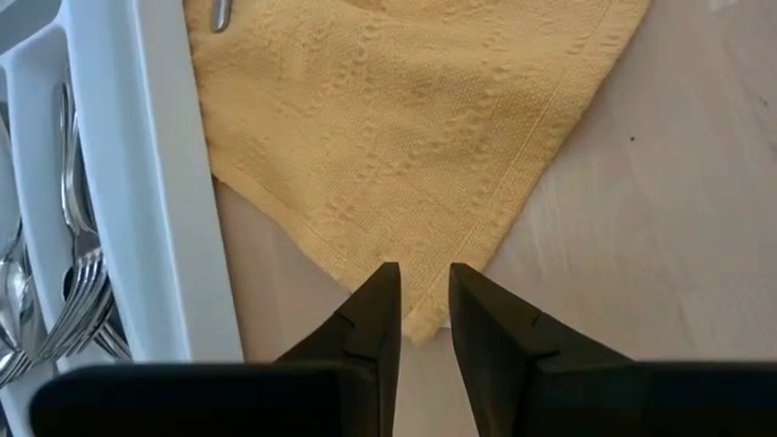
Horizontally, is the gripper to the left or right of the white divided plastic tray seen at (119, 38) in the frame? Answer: right
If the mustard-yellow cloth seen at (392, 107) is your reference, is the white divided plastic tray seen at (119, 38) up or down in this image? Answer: up
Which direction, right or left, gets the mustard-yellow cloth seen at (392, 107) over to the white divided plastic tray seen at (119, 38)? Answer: left
